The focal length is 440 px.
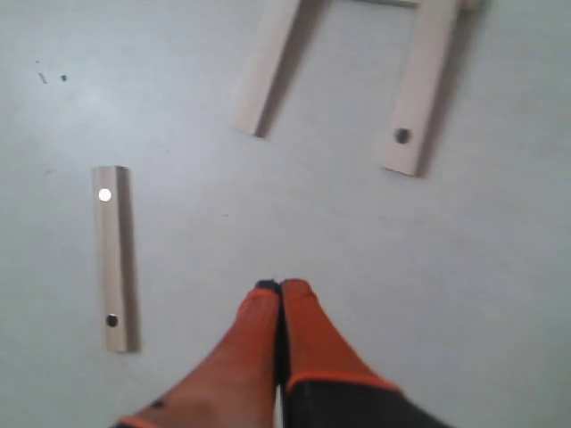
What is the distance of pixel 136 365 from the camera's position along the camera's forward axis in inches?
10.48

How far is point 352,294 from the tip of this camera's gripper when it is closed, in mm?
120

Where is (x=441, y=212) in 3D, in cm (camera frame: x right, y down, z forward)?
(7.9, 0.9, 22.2)

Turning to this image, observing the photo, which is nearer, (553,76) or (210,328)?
(553,76)

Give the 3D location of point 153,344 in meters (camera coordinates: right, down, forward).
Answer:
(-0.078, 0.089, 0.265)

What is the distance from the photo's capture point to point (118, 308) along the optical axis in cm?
26.5

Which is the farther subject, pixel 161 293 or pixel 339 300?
pixel 161 293

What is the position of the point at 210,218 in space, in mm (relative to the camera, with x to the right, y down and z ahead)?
(-43, 13, 255)

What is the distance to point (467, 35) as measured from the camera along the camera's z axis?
0.222 meters

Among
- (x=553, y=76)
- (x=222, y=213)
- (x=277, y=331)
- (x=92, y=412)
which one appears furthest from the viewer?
(x=92, y=412)

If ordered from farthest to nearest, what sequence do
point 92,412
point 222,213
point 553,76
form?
point 92,412
point 222,213
point 553,76

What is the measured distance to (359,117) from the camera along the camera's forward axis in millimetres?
232

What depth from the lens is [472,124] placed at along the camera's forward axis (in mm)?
220

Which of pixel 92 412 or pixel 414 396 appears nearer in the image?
pixel 414 396

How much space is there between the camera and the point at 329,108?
238 mm

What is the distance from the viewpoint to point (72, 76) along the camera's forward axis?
285 mm

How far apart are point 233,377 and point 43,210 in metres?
0.262

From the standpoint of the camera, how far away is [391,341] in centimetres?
22.7

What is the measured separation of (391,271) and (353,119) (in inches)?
3.22

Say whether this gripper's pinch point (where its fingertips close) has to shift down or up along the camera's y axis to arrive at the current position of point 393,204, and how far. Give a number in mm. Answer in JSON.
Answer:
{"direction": "up", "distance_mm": 27}

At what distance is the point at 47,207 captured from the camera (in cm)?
28.6

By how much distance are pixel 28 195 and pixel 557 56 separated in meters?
0.314

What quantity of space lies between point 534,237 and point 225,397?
0.193 metres

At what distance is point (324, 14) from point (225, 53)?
6.0 cm

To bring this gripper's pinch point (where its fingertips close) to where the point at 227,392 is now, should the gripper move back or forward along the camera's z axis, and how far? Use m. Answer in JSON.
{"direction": "back", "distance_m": 0.053}

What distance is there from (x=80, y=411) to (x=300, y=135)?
0.718 feet

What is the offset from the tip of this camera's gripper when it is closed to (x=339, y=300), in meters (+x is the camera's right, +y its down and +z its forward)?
(0.030, 0.024, 0.114)
